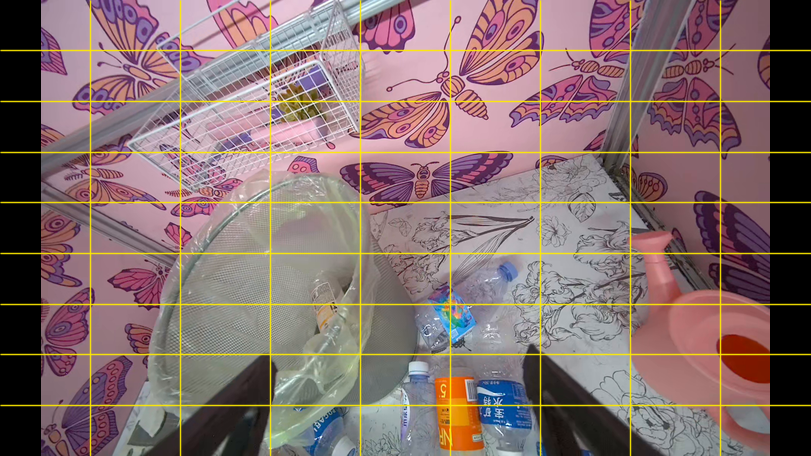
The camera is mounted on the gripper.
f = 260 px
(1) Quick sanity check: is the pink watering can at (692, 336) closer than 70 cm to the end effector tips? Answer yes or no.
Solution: Yes.
